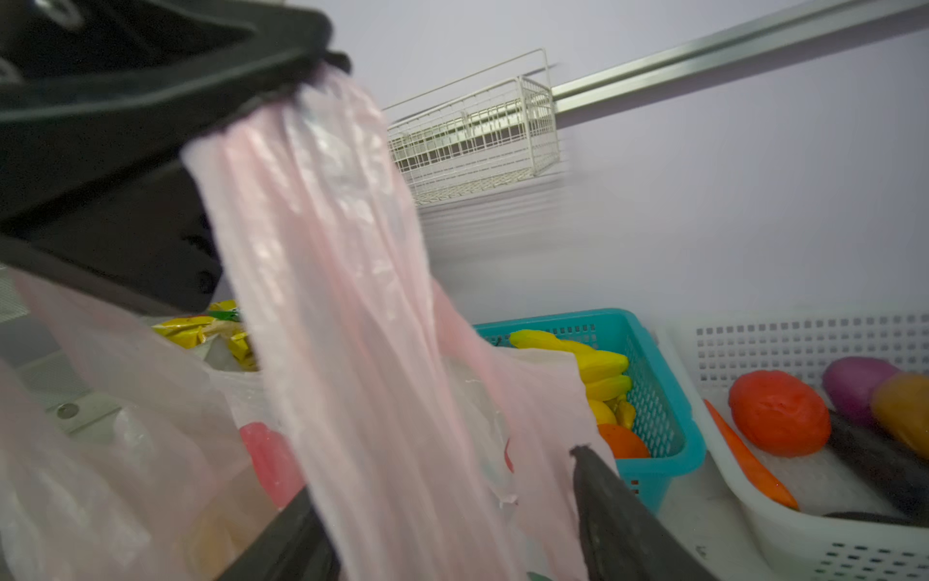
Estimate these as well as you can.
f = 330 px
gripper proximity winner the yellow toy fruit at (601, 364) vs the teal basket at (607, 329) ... the yellow toy fruit
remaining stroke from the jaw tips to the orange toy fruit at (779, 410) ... 159 mm
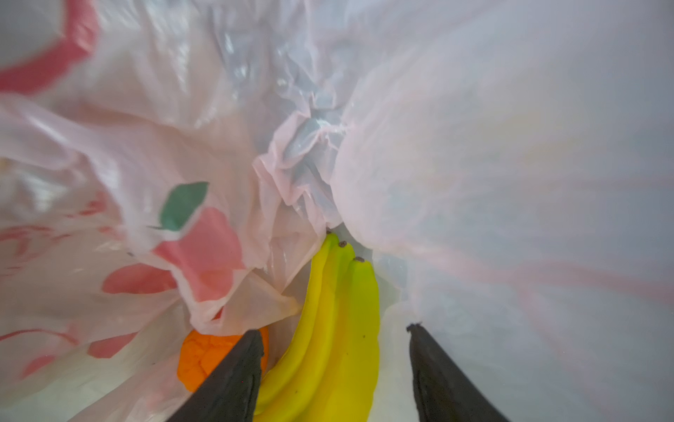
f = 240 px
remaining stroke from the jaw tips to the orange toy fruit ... 62 mm
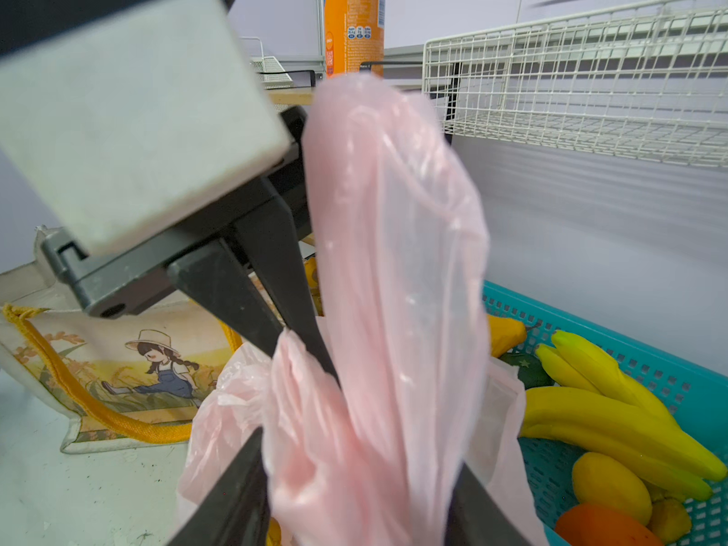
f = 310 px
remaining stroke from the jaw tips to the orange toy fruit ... 65 mm
